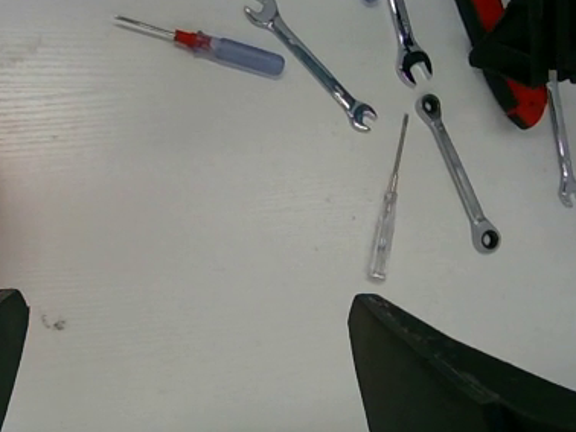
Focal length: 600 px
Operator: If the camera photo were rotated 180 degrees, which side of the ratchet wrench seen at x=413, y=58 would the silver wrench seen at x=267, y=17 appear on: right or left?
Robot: Right.
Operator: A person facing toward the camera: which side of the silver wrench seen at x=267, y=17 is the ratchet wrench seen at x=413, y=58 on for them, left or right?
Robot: Left.
